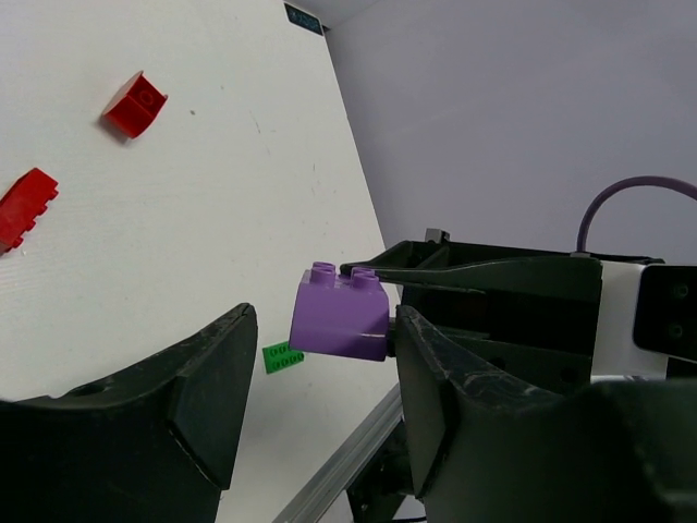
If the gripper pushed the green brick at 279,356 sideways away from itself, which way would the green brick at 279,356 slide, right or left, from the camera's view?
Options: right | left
left
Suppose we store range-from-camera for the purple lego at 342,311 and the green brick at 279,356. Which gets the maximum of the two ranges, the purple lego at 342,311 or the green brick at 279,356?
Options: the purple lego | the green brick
the green brick
